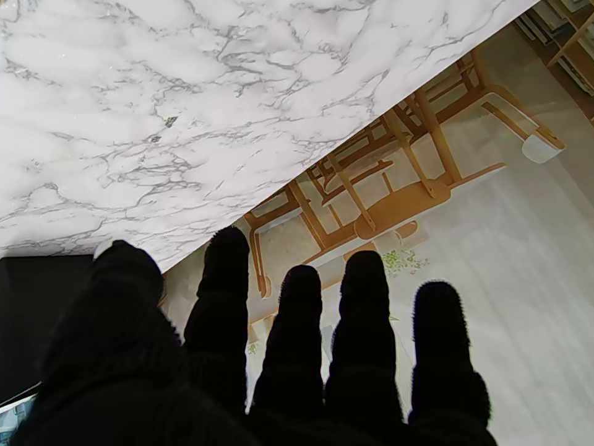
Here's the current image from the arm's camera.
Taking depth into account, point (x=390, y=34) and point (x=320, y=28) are 0.09 meters apart.
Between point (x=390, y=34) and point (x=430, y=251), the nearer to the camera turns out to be point (x=390, y=34).
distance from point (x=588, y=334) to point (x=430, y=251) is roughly 0.25 meters
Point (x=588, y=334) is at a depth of 0.50 meters.
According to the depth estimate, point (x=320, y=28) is 0.27 meters from the camera.
